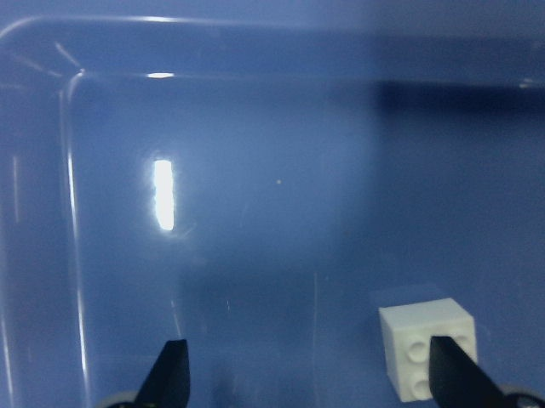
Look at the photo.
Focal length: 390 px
What's the z-distance of pixel 302,13 from the camera?
12.6 cm.

Tell me the distance from the viewpoint to pixel 462,256.
17.0 cm.

distance camera pixel 216,82
15.7 cm.

i need the depth for pixel 2,256
14.6 cm.

So how far away from us is pixel 291,218 in this picture?
16.6 cm.

